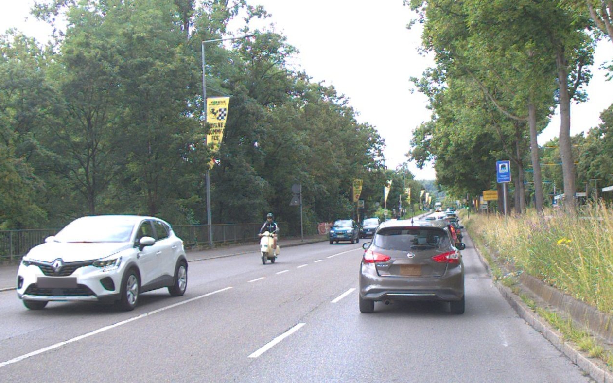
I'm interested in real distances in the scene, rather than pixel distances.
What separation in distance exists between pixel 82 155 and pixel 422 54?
18.1 m

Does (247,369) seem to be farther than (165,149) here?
No

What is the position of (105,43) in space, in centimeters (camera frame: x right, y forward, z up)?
(-939, 3796, 661)

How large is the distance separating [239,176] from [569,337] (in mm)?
38240

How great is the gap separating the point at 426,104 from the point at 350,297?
19.2 m

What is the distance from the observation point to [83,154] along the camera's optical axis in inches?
1494

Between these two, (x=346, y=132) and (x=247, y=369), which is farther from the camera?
(x=346, y=132)

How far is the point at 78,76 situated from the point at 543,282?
2735cm

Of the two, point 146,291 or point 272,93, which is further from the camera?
point 272,93

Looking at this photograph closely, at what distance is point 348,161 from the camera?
73.7 m

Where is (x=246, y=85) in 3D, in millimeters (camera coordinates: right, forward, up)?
(-4444, 59010, 7443)

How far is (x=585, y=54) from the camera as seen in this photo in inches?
891

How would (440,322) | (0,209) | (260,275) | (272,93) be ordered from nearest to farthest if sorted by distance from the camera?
(440,322), (260,275), (0,209), (272,93)

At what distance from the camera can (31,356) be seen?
29.4ft

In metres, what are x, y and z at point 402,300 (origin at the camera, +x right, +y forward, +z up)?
(1.54, 12.45, -1.67)

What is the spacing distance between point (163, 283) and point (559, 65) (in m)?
13.2

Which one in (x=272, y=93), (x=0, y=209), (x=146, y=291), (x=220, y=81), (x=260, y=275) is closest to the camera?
(x=146, y=291)

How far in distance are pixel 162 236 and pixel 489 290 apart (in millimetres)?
7005

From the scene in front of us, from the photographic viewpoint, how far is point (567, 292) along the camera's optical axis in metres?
11.3

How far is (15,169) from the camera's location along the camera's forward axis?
30.1 m

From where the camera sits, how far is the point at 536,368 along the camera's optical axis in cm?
794

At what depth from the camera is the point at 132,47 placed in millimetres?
38430

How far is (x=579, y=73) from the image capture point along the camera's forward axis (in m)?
22.4
